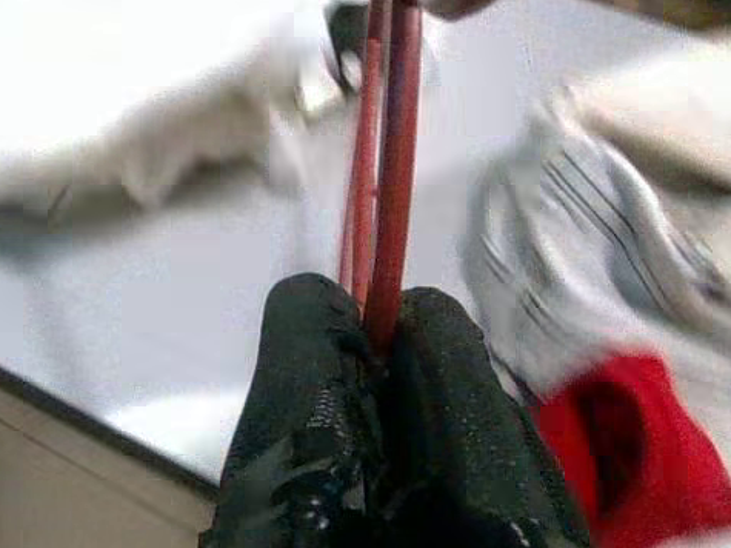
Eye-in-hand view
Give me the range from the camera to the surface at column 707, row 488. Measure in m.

0.204 meters from the camera.

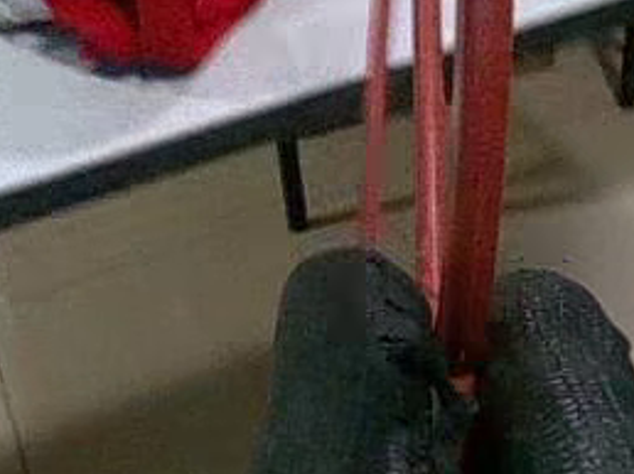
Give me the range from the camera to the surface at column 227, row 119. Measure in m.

0.347 meters from the camera.

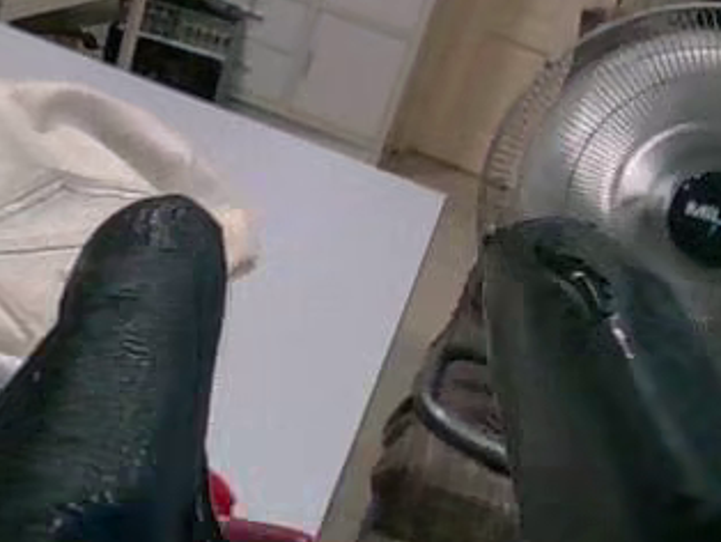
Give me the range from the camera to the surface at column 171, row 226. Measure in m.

0.092 meters from the camera.

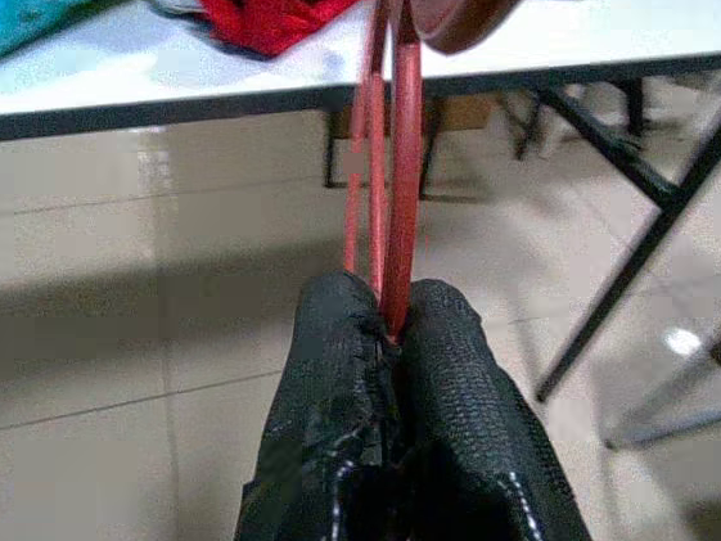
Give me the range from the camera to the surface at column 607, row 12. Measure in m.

0.422 meters from the camera.

